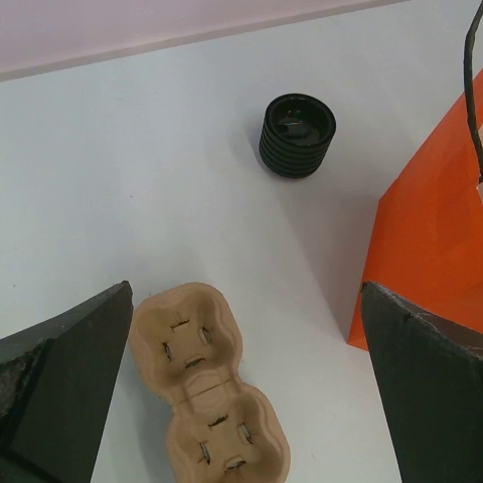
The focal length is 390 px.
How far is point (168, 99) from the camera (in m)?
0.577
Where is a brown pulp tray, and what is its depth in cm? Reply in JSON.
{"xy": [226, 438], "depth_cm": 39.4}
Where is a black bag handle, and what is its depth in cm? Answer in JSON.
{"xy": [470, 106], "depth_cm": 23.9}
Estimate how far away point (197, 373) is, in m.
0.378
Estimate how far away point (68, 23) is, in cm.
55.4
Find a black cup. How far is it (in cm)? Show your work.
Pixel: (298, 131)
Edge pixels: (286, 176), (306, 96)
Size in pixels = √((306 − 286)² + (176 − 96)²) = 82 px
True size ≈ 10.6 cm
Distance from the camera = focal length × true size / size in pixels = 390 × 10.6 / 82 = 50.4 cm
